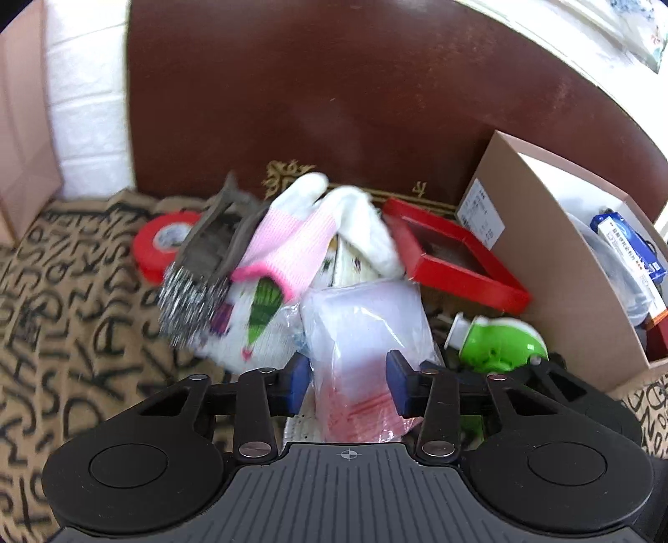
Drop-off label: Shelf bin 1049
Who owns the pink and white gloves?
The photo can't tell me that.
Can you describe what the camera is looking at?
A black two-jawed gripper is in front of a pile of small items, including pink and white gloves, a clear plastic packet and a bright green bottle. The pile rests on a brown cloth printed with black letters, with an open box of more items on the right. A dark, curved brown panel and a white brick-patterned wall are behind it.
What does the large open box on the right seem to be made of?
It seems to be made of cardboard.
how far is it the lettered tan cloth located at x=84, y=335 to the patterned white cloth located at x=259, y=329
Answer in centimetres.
13.9
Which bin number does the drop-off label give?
The label gives shelf bin 1049.
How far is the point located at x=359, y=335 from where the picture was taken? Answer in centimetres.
14.9
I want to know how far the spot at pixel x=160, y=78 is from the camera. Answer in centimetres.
20.0
